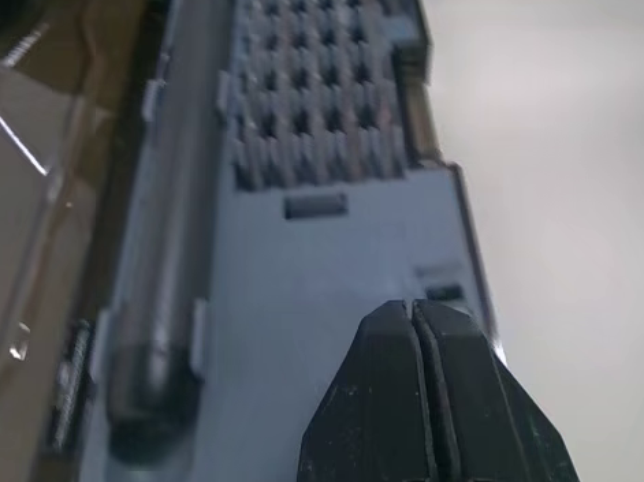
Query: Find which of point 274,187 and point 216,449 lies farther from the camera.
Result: point 274,187
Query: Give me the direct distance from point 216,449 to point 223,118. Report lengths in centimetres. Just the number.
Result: 8.6
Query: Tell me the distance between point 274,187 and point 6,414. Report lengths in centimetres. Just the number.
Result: 7.5
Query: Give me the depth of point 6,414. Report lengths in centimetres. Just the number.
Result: 11.2
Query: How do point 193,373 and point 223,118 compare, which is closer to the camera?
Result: point 193,373
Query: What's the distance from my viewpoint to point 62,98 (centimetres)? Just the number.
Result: 17.3
